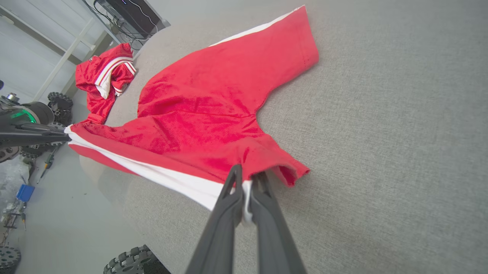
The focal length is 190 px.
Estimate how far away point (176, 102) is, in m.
0.280
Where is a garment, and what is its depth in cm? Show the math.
Pixel: (104, 74)
Edges: (79, 88), (131, 80)
Apparent size = √((131 - 79)² + (88 - 80)²) = 53 px
Real size ≈ 13.7 cm
Distance from the camera = focal length · real size / apparent size = 190 · 13.7 / 53 = 49.1 cm
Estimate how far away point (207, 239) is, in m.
0.060
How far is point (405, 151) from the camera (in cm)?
15.7
